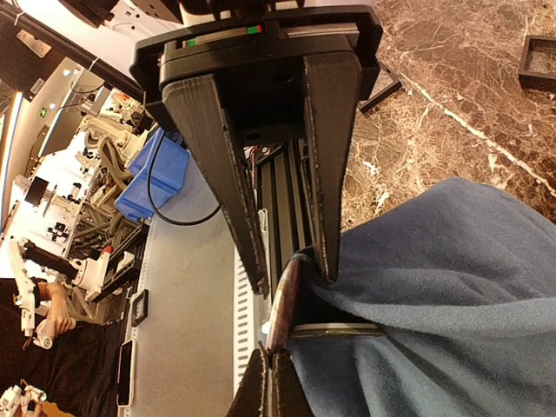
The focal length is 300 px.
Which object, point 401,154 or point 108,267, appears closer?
point 401,154

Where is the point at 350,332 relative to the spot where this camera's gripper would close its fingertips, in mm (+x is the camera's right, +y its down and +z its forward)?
(33, -1, 19)

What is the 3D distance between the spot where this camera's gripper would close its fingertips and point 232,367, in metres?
0.294

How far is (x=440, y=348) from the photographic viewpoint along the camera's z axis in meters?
0.116

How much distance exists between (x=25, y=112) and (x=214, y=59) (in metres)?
6.496

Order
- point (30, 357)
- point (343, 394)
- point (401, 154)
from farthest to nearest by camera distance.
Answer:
point (30, 357) → point (401, 154) → point (343, 394)

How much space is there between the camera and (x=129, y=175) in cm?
238.1

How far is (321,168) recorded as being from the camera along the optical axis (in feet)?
0.304

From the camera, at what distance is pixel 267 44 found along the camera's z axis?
85 mm

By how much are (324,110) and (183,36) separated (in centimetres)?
5.4

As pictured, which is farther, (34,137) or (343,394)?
(34,137)

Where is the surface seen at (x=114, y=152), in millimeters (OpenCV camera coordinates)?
(-1329, -483, 2274)

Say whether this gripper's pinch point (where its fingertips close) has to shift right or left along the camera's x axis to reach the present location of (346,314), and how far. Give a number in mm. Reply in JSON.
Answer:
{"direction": "right", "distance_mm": 31}

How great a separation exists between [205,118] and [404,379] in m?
0.153

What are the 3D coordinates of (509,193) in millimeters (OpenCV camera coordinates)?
(208, -14, 201)

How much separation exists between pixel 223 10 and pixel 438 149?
0.270 meters

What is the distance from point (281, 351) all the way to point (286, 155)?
40.4cm

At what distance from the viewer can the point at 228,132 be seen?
0.300 feet

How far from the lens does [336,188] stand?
9.4cm

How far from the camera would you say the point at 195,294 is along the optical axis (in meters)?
0.472

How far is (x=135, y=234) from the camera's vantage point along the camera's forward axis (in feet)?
2.560

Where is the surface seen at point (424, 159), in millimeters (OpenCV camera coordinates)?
(162, -52, 282)

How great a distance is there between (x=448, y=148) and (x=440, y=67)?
133 millimetres

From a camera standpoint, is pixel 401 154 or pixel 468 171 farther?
pixel 401 154

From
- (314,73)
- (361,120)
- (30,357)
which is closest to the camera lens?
(314,73)

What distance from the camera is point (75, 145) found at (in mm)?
3134

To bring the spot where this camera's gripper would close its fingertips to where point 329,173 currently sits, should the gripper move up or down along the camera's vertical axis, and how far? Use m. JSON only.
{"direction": "up", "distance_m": 0.063}
